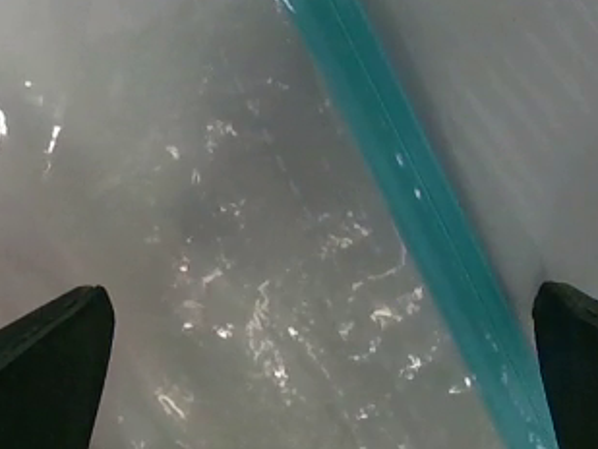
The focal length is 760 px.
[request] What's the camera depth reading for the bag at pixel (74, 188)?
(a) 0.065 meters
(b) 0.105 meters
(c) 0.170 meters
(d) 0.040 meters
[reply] (c)
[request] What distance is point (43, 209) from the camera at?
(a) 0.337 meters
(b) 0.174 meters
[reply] (b)
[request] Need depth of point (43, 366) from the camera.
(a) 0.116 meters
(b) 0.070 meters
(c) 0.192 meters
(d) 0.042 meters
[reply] (a)
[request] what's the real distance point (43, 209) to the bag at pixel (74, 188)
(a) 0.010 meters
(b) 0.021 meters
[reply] (a)
